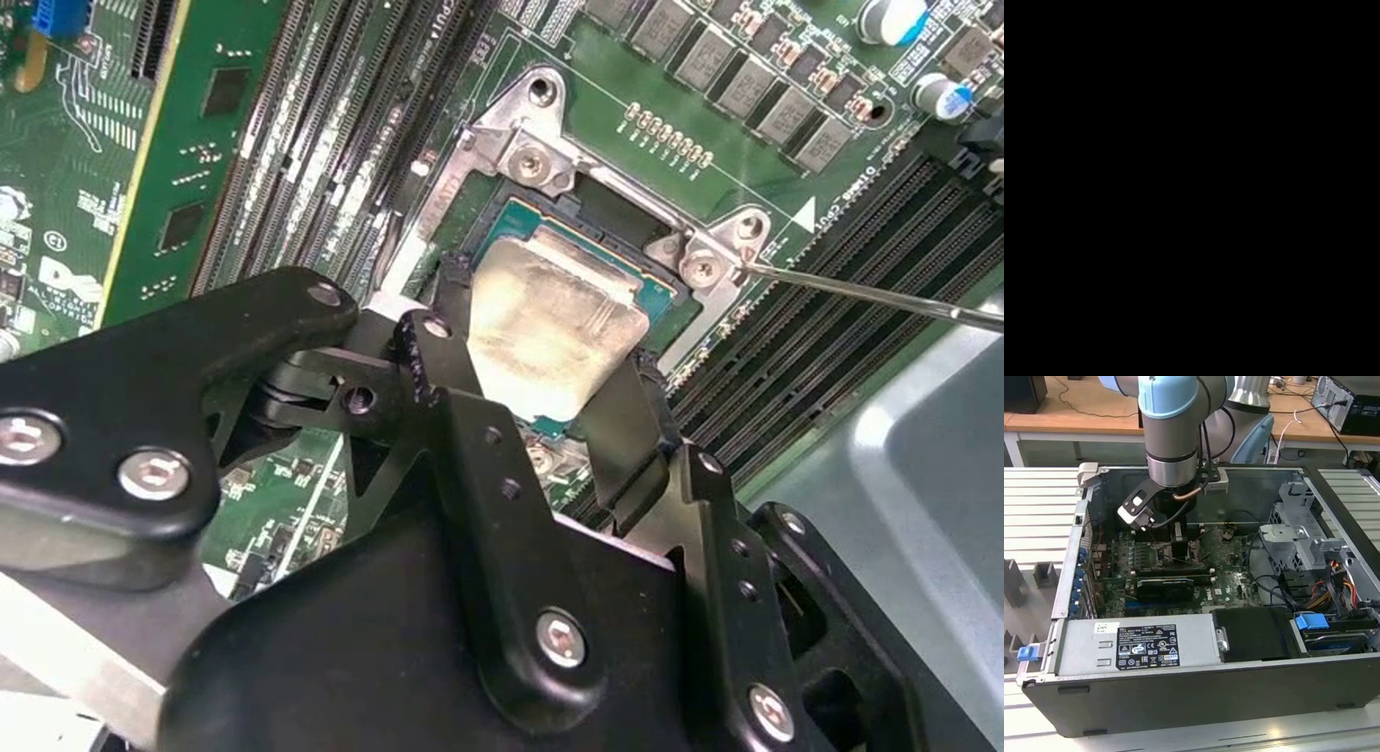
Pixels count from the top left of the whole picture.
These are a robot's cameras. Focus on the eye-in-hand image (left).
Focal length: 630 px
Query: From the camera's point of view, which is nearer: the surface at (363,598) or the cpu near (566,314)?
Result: the surface at (363,598)
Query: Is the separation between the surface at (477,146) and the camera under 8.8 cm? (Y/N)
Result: N
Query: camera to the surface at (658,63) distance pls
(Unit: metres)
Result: roughly 0.121 m
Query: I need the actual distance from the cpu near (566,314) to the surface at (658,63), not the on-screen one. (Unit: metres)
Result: roughly 0.055 m
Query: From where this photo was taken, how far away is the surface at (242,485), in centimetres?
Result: roughly 19.4 cm
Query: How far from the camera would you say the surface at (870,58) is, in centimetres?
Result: roughly 12.1 cm
